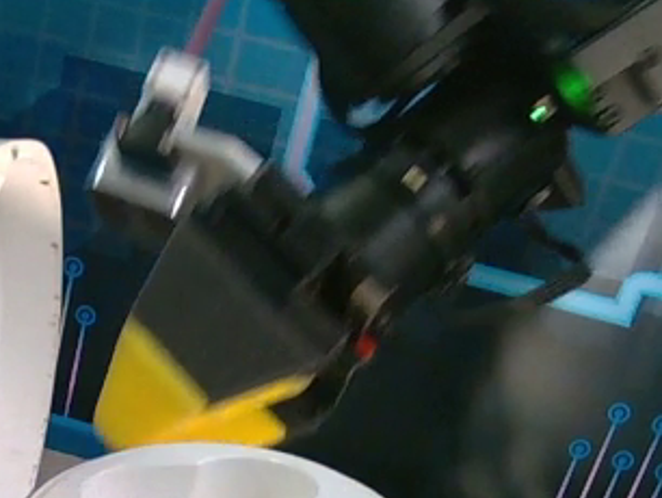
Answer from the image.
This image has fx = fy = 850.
Input: Tell me the distance between the camera and pixel (624, 9). Give it in inches. Use a full sentence.
Output: The distance from the camera to pixel (624, 9) comes out to 11.5 in.
Input: How far into the scene is pixel (459, 468), counting from the camera, in inches? Use a full sentence.
Output: The camera depth at pixel (459, 468) is 28.3 in.
Input: Given pixel (230, 263) and pixel (364, 126), return the one closer to the camera. Use a full sentence.
Output: Between pixel (230, 263) and pixel (364, 126), the one more in the foreground is pixel (230, 263).
Input: Is pixel (660, 217) in excess of 17 in from the lens?
Output: yes
Input: How far is pixel (459, 468) from pixel (230, 263), in inches? Use a full sentence.
Output: distance from pixel (459, 468) to pixel (230, 263) is roughly 20.6 in
Input: If I'm looking through this camera, how far away is pixel (639, 37), in inches? Use a full sentence.
Output: The z-distance from the camera to pixel (639, 37) is 11.4 in.
Input: Find the depth of pixel (113, 215). Give it in inches. Use a full sentence.
Output: The distance from the camera to pixel (113, 215) is 12.9 in.
